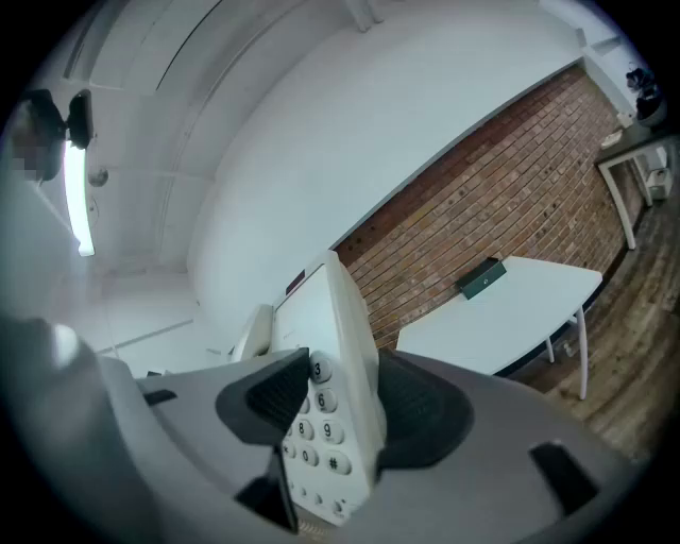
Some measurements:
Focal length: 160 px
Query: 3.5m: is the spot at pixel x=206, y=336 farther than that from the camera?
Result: nope
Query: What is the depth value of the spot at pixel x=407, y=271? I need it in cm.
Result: approx. 92.9cm
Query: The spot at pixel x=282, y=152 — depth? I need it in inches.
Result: approx. 39.7in
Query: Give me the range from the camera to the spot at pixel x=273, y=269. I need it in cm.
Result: approx. 118.7cm
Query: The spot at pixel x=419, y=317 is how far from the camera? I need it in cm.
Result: approx. 93.3cm
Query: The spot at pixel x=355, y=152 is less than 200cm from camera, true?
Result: yep
